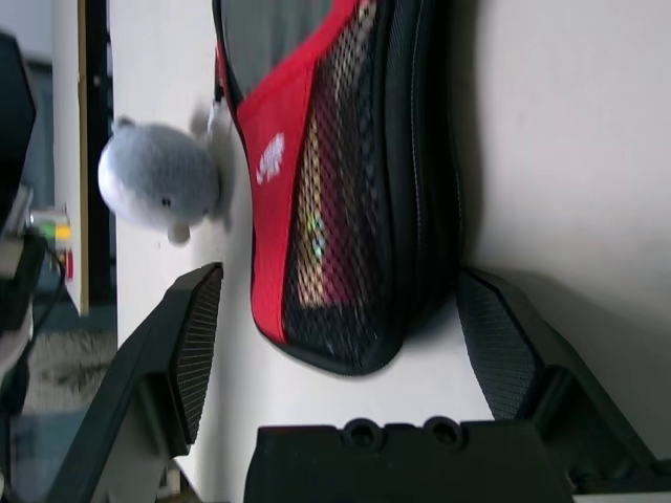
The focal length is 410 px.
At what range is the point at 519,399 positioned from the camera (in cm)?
8.9

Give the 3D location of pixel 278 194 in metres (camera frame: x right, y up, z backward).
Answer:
(-0.021, 0.023, -0.167)

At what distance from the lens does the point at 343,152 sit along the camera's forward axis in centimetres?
13.4

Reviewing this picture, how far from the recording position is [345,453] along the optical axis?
0.062 meters

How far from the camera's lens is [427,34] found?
0.117 metres

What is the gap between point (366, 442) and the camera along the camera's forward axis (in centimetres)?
6.5

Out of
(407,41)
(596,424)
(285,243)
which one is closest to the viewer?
(596,424)

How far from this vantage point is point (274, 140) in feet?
0.558

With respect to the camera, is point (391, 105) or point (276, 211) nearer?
point (391, 105)

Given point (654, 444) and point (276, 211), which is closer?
point (654, 444)

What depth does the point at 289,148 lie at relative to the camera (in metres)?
0.158

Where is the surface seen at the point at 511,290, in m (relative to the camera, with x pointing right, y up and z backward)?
(0.047, -0.010, -0.106)

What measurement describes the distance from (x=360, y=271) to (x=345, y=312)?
16mm

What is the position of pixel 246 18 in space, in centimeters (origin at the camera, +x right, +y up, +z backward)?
(-3.9, 10.9, -19.1)

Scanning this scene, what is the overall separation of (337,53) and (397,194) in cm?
5.1

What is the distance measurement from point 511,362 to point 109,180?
0.232 metres

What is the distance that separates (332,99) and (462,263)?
0.223 ft

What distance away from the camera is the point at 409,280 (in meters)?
0.125

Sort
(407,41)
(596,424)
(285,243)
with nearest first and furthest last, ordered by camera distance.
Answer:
(596,424)
(407,41)
(285,243)

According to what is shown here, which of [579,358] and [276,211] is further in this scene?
[276,211]

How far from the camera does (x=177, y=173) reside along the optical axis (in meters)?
0.250
